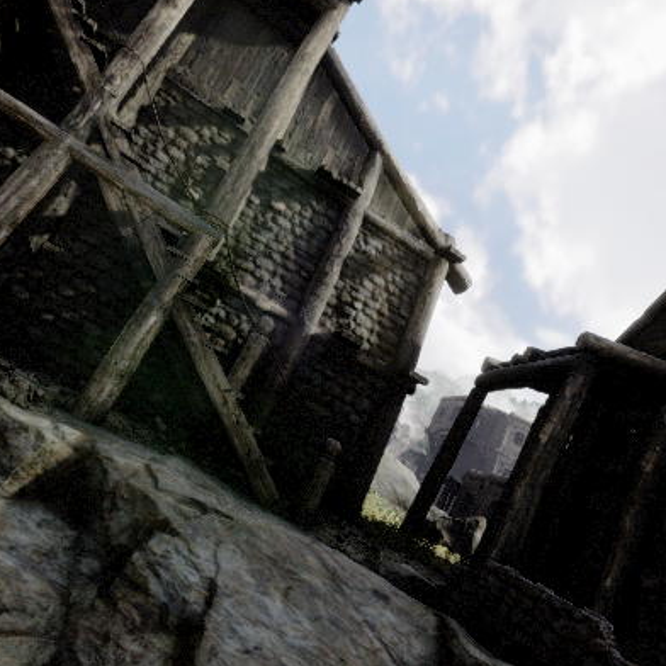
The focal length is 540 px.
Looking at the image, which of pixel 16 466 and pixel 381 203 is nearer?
pixel 16 466

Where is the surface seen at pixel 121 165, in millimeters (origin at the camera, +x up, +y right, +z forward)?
(2459, -3081, 7666)

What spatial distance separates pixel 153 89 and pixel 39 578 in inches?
330

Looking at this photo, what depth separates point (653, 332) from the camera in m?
12.7

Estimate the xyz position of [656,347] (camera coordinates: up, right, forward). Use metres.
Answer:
(-0.25, 7.35, 12.43)

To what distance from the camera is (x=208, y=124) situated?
10.4 m

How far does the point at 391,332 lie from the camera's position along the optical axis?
1182 centimetres

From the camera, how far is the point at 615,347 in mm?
10807

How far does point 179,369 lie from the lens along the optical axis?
32.3ft

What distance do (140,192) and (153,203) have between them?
0.23 meters

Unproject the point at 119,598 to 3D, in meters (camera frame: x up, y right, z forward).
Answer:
(-2.33, -1.91, 5.34)

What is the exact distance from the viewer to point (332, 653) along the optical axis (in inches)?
213

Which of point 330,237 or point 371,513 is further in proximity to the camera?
point 371,513

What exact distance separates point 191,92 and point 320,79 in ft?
9.58

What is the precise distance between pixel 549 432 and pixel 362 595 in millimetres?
5570

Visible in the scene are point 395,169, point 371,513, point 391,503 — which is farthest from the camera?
point 391,503

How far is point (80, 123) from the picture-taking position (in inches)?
291

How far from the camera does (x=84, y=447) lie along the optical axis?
20.7 feet

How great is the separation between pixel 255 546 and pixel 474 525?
14.3m

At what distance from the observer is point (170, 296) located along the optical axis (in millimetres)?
7839

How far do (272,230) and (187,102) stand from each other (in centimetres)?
303

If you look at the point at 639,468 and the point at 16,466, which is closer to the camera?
the point at 16,466

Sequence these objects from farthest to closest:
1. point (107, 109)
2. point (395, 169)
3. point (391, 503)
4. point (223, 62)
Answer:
1. point (391, 503)
2. point (395, 169)
3. point (223, 62)
4. point (107, 109)
